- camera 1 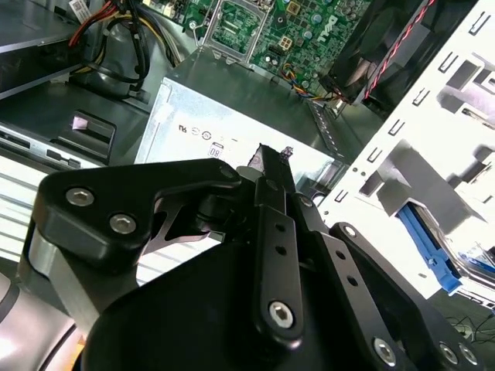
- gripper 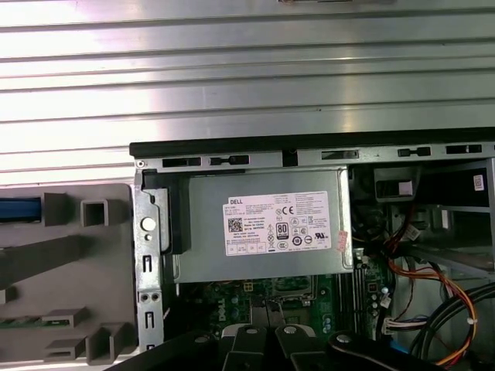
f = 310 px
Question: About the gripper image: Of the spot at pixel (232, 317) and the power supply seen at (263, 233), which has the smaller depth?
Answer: power supply seen at (263, 233)

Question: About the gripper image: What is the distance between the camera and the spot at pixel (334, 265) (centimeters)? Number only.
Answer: 22.2

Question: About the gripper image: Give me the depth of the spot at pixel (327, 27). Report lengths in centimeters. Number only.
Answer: 38.9

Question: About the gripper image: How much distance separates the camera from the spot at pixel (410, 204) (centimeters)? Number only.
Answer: 32.2

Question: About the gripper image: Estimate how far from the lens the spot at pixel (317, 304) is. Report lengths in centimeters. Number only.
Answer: 35.9

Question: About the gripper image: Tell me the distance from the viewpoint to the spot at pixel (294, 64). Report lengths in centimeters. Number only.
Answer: 38.7

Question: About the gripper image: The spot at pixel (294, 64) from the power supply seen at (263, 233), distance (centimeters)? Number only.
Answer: 25.6

